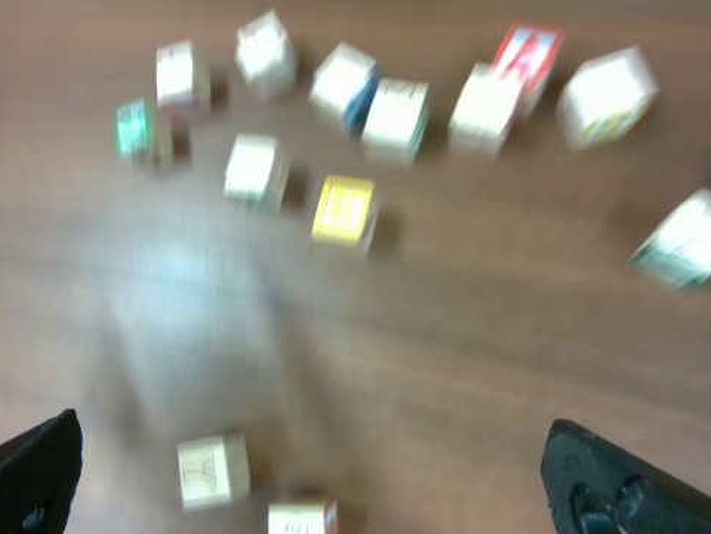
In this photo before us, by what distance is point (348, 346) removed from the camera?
29.3 cm

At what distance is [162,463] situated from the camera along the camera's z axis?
0.29 metres

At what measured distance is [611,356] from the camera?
26.6cm

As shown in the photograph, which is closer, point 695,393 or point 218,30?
point 695,393

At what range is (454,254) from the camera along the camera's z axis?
29.7 centimetres

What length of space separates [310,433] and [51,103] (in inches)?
14.32

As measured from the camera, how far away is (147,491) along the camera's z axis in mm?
292

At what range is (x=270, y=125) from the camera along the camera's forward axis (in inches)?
13.64

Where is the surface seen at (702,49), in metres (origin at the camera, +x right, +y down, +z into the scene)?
(0.206, -0.129, 0.303)

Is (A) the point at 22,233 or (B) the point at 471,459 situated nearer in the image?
(B) the point at 471,459

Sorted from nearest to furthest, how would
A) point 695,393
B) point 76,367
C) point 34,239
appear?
point 695,393
point 76,367
point 34,239

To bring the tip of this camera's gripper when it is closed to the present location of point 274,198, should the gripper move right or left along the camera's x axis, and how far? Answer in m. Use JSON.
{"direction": "left", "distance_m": 0.045}

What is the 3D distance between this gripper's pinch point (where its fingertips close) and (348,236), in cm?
19.5

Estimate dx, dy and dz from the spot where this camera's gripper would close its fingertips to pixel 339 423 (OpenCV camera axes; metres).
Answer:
(-0.001, 0.057, 0.188)

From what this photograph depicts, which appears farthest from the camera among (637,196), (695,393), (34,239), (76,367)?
(34,239)

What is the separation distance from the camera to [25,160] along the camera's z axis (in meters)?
0.39

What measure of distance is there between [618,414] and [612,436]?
1.2 cm

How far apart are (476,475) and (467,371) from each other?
0.05 meters

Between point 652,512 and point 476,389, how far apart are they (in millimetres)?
208

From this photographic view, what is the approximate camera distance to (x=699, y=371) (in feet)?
0.85

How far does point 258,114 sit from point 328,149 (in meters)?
0.06

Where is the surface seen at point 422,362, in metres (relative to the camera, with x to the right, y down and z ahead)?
(0.038, 0.055, 0.283)

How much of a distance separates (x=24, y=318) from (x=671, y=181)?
44.4 centimetres

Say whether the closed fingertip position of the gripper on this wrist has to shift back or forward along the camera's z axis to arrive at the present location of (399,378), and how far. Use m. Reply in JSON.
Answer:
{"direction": "forward", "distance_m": 0.189}

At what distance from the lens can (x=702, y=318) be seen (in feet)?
0.87

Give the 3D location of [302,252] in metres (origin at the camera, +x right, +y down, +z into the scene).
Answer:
(-0.035, -0.009, 0.315)

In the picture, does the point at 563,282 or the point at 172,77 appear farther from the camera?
the point at 172,77
